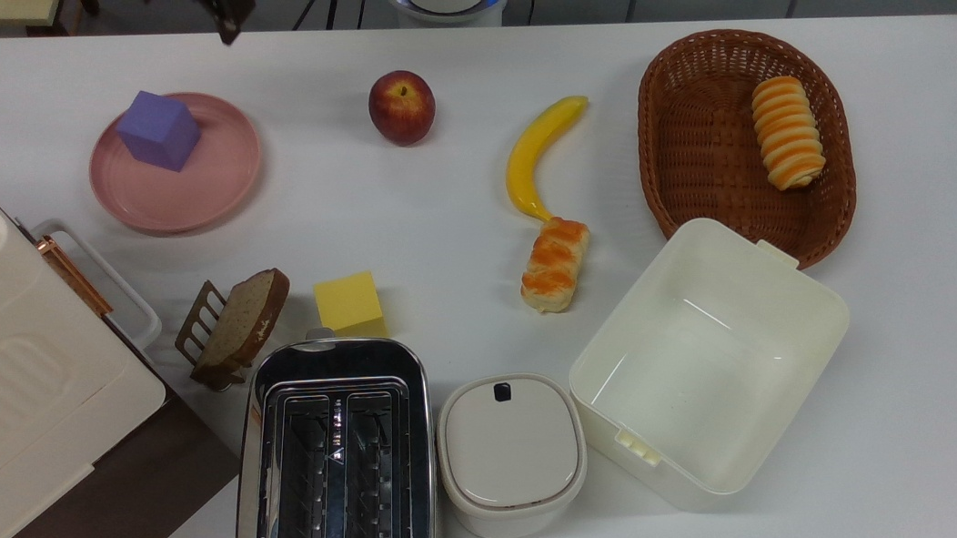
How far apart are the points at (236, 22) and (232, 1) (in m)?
0.022
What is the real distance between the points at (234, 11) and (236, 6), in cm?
1.5
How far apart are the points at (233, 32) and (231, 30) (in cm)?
0.3
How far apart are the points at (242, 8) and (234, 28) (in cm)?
3.7
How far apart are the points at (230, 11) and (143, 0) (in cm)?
12.8
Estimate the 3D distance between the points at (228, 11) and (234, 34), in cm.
4.9
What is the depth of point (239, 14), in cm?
71.5
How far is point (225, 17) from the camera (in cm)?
72.4
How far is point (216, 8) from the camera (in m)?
0.715
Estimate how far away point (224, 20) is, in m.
0.726
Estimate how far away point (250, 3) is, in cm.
71.8
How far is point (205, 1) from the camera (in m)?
0.706
